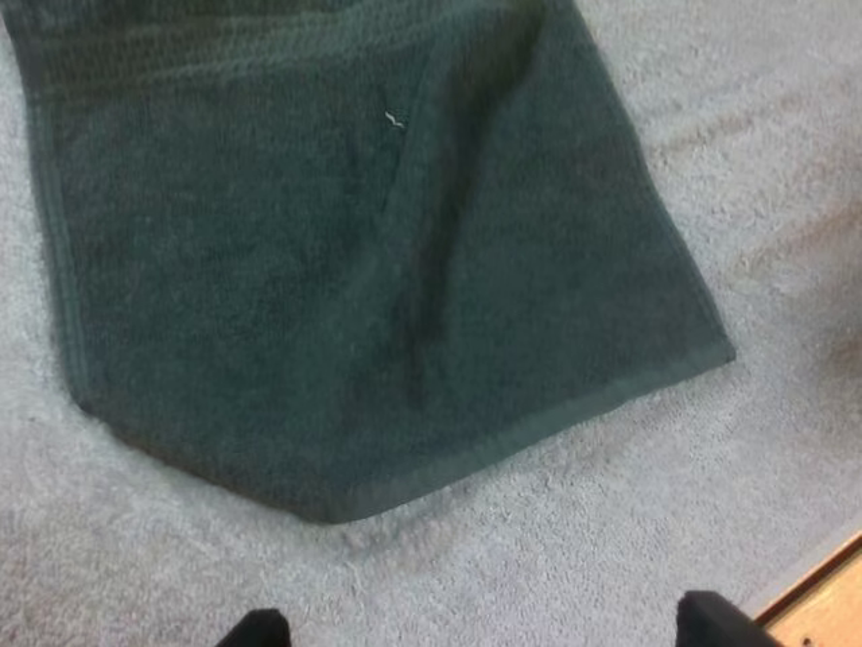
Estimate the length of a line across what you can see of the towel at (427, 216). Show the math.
Physical size ≈ 24.5 cm
Edges: (51, 282), (650, 178)
Size in the image = √((650 − 51)² + (282 − 178)²) = 608 px
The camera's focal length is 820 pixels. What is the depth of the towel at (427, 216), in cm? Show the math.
Depth = focal length × physical size / size in the image = 820 × 24.5 / 608 = 33.0 cm
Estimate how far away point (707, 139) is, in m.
0.380
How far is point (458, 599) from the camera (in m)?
0.302
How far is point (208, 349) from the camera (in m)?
0.297
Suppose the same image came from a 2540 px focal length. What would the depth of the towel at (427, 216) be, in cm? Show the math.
Depth = focal length × physical size / size in the image = 2540 × 24.5 / 608 = 102.4 cm
